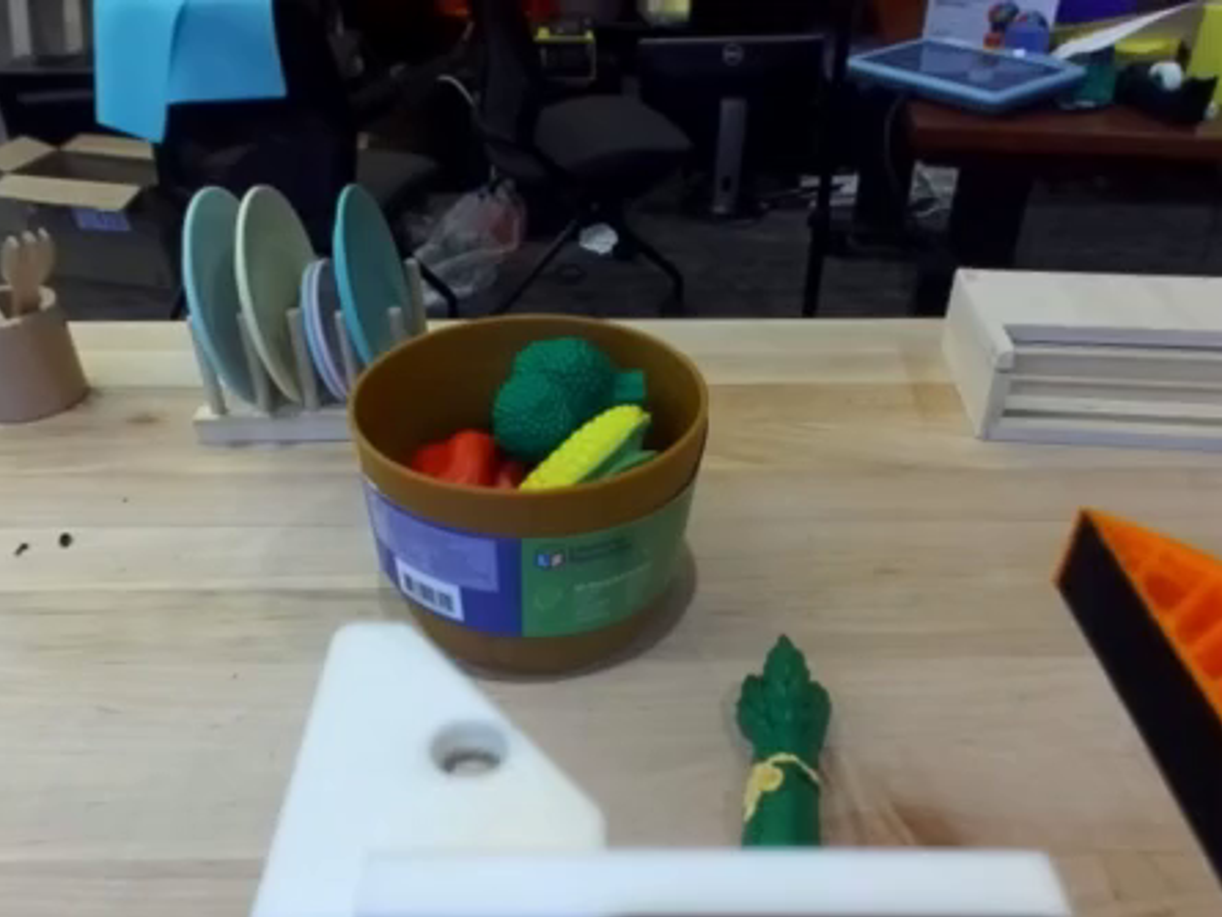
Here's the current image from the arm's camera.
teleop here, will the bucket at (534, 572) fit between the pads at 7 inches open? Yes.
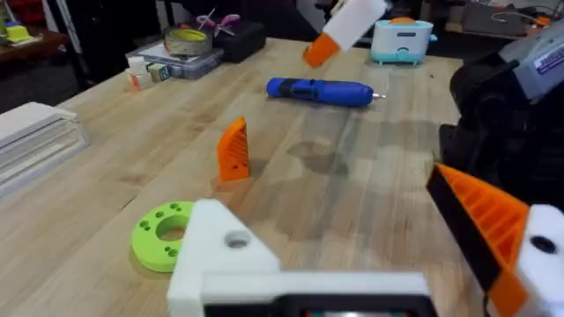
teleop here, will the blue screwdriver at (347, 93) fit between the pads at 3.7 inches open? Yes.
